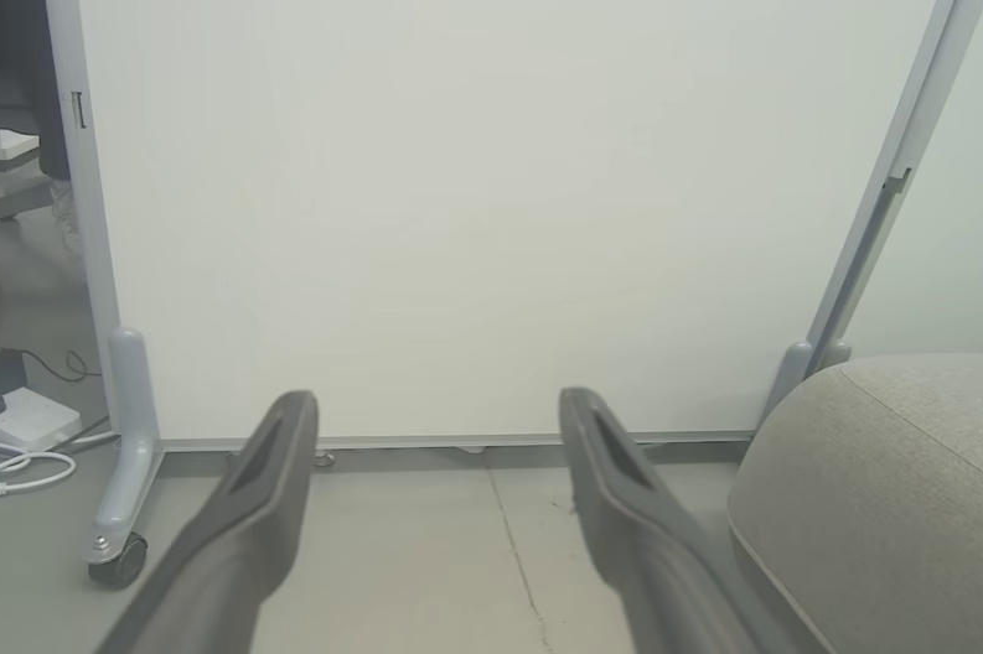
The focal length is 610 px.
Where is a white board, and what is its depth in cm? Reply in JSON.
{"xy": [490, 115], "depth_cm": 65.9}
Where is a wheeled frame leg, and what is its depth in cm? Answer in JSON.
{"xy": [115, 549], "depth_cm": 62.7}
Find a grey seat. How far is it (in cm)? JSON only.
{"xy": [963, 564], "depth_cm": 42.5}
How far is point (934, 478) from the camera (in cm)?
46.4
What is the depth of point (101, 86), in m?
0.574
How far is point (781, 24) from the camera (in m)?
0.671
